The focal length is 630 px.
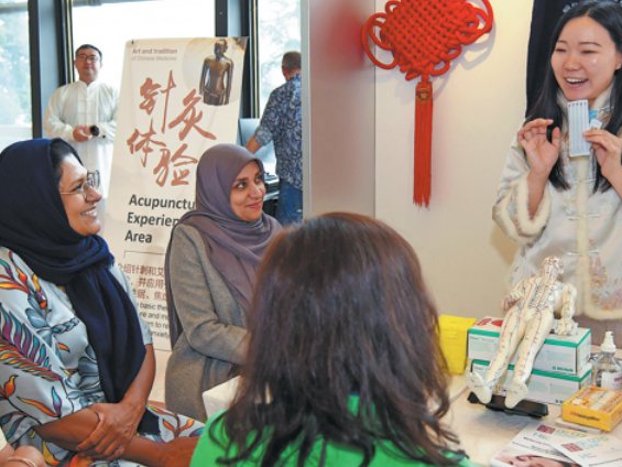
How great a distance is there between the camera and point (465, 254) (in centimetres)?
277

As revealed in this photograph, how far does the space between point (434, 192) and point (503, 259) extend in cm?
41

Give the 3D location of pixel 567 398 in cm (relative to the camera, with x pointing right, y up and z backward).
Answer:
(52, -34, -132)

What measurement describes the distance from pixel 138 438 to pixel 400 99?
1.83 meters

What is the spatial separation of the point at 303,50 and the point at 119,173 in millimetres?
1423

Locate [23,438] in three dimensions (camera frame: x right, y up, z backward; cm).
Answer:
(-69, -49, -148)

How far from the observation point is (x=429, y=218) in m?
2.82

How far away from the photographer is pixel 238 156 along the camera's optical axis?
2051mm

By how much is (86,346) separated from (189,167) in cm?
178

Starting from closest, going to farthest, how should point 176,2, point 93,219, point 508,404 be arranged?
point 508,404
point 93,219
point 176,2

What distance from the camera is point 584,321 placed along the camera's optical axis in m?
1.92

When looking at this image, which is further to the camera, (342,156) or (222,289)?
(342,156)

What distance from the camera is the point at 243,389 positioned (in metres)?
0.80

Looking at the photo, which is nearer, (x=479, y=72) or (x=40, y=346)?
(x=40, y=346)

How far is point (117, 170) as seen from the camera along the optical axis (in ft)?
11.3

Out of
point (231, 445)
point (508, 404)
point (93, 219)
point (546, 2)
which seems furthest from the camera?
point (546, 2)

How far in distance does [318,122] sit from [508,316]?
1440 millimetres

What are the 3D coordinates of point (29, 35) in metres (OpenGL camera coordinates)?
(-2.33, 1.64, -5.09)

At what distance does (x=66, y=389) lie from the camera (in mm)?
1482

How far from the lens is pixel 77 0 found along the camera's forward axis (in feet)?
16.5

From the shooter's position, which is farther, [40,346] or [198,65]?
[198,65]

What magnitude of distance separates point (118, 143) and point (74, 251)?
195 cm

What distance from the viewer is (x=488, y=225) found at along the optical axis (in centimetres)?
271
